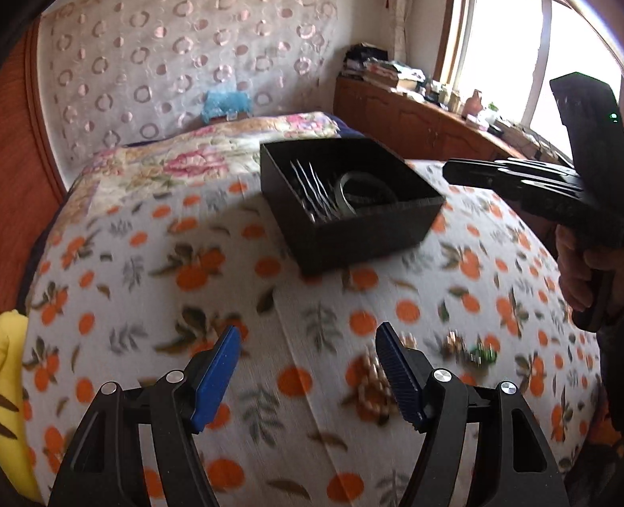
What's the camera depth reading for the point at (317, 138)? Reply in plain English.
It's roughly 0.233 metres from the lens.
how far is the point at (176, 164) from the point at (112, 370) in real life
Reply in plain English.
That's roughly 0.963 metres.
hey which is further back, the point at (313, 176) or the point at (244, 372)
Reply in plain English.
It would be the point at (313, 176).
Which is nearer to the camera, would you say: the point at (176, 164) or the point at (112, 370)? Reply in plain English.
That would be the point at (112, 370).
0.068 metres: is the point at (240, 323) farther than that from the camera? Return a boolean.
True
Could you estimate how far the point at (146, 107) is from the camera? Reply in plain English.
About 1.261 metres from the camera.
